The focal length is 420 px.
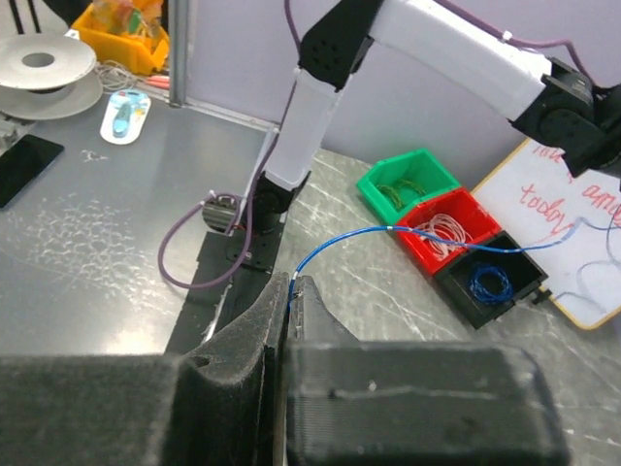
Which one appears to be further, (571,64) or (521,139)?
(521,139)

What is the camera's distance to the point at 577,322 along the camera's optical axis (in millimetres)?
803

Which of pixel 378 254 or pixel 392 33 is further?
pixel 378 254

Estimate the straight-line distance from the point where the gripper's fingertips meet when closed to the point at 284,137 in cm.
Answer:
46.6

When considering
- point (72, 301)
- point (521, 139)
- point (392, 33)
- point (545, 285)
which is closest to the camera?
point (392, 33)

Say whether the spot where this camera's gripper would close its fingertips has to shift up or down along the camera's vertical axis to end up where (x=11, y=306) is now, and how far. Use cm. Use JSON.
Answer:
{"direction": "down", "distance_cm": 8.4}

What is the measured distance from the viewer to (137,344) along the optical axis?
0.593 meters

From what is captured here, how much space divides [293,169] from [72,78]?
489 mm

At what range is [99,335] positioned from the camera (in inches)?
23.12

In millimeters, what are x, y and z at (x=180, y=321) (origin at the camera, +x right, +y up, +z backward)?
(-193, -132, -627)

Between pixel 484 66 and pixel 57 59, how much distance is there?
0.787 metres

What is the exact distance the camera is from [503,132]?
88.7cm

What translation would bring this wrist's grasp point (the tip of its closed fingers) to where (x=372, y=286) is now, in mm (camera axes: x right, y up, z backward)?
(117, -79, -613)

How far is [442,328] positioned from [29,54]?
93.3cm

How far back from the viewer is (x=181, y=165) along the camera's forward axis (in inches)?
32.22

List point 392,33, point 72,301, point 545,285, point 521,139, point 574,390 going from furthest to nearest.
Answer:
point 521,139 → point 545,285 → point 574,390 → point 72,301 → point 392,33

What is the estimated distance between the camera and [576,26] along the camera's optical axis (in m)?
0.714

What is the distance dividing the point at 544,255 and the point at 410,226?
273 millimetres

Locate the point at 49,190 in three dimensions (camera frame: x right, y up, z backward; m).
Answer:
(-0.443, 0.071, -0.708)

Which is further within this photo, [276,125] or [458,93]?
[276,125]

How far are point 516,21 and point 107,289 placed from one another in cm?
81.0

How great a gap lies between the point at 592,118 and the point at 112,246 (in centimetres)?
66.7

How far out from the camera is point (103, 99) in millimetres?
871

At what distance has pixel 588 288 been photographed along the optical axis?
79.5 cm

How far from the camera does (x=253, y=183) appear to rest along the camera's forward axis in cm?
67.6

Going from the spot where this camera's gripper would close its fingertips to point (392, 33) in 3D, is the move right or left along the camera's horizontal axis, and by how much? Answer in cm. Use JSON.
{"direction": "right", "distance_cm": 9.0}

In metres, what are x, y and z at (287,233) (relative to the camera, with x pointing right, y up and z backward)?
(-0.043, -0.001, -0.789)
